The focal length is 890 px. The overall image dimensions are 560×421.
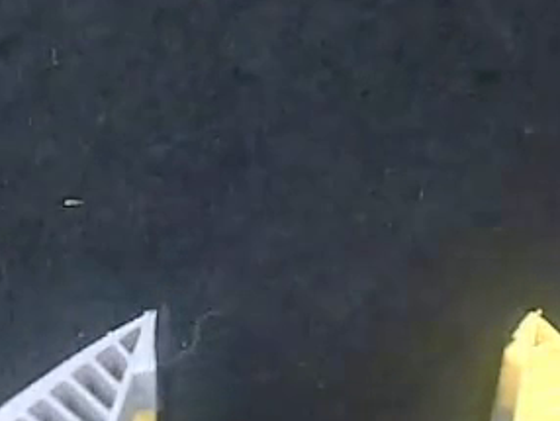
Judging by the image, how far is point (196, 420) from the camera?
0.158 metres

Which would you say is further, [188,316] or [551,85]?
[551,85]

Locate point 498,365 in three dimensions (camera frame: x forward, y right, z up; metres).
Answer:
(0.174, 0.042, -0.030)

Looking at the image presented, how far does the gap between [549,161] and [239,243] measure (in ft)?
0.219

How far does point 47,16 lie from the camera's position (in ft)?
0.531

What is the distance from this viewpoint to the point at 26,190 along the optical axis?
0.157 metres

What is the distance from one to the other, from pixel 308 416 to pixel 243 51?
0.228 feet

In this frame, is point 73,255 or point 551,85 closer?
point 73,255

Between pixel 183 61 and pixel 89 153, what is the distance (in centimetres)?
2.5

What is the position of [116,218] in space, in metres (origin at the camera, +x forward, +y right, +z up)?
(0.160, -0.030, -0.001)

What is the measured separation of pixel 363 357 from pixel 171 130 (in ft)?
0.183

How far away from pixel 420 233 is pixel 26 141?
76 millimetres

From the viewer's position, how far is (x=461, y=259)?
175 mm

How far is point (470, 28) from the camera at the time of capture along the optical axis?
0.182m

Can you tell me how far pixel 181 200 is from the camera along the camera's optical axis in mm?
163

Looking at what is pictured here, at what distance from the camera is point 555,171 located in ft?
0.600

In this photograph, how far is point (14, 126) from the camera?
15.8 cm

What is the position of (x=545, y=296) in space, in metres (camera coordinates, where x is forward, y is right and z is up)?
(0.179, 0.053, -0.017)

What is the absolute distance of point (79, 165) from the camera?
160 millimetres
